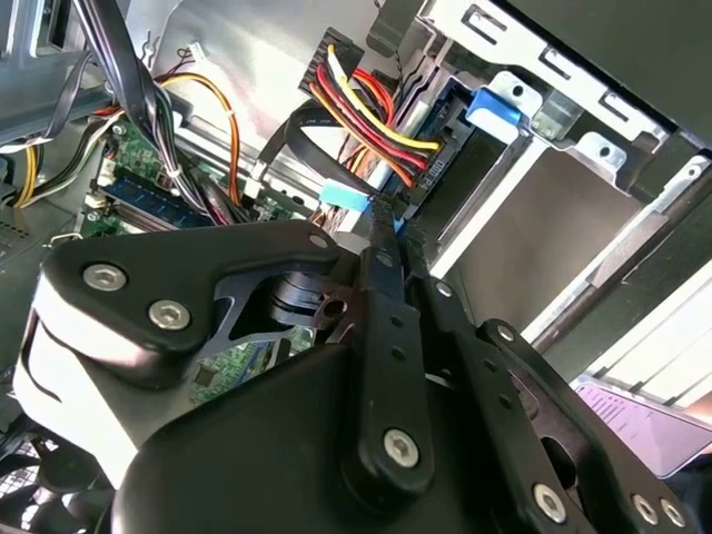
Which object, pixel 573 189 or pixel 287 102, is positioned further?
pixel 287 102

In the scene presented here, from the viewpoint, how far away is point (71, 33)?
268 mm

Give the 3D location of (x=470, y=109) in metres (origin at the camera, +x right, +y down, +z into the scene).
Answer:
(0.036, -0.049, 0.139)

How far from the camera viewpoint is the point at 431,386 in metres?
0.090

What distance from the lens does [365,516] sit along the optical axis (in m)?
0.060

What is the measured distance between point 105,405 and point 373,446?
4.1 centimetres

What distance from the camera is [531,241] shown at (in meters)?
0.233

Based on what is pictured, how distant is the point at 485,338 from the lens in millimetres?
114

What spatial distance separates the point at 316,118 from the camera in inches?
7.42

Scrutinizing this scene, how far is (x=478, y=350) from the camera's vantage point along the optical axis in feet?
0.315

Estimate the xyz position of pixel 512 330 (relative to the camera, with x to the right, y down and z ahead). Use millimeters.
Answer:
(43, 18, 120)

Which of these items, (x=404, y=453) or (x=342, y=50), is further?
(x=342, y=50)

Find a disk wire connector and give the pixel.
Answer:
(344, 203)

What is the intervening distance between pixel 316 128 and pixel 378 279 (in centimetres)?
20.8

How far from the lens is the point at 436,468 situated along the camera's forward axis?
0.072m

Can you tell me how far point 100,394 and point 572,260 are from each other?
0.613 feet

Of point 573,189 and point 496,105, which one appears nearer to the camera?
point 496,105

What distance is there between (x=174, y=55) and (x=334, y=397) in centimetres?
27.5
